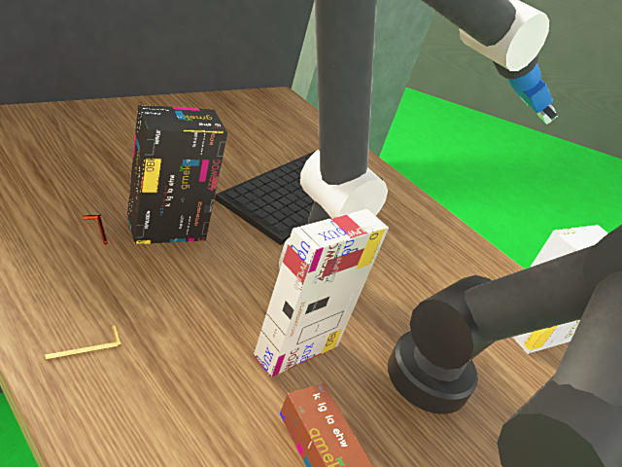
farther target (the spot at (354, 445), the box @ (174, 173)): The box @ (174, 173)
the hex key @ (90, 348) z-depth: 23.1 in
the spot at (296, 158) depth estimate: 40.6 in
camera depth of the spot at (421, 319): 24.0 in
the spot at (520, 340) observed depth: 30.6 in
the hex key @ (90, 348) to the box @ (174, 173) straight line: 8.8 in
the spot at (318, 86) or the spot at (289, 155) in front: The spot at (318, 86)
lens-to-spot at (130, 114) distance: 39.2 in
